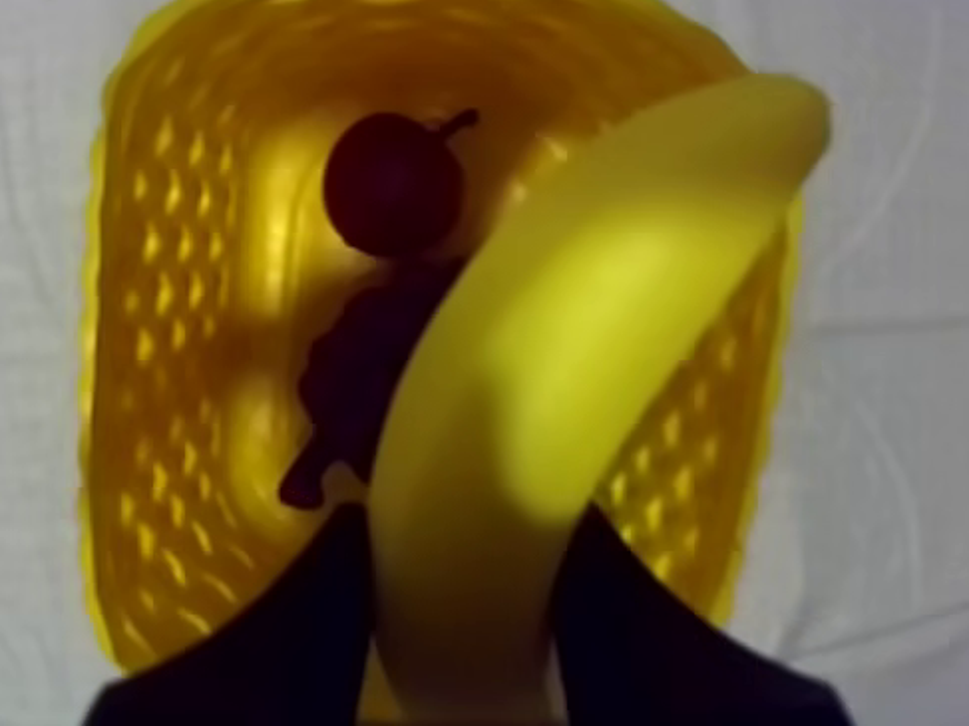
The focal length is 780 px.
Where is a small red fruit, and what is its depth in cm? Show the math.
Pixel: (396, 176)
Edges: (380, 257), (406, 118)
Size in pixels = √((406 - 380)² + (257 - 118)²) = 141 px
Physical size ≈ 4.8 cm
Depth = focal length · physical size / size in pixels = 780 · 4.8 / 141 = 26.6 cm
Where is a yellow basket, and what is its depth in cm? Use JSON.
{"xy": [122, 376], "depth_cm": 17.5}
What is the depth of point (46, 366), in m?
0.259
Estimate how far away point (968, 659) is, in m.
0.357
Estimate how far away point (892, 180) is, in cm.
29.8
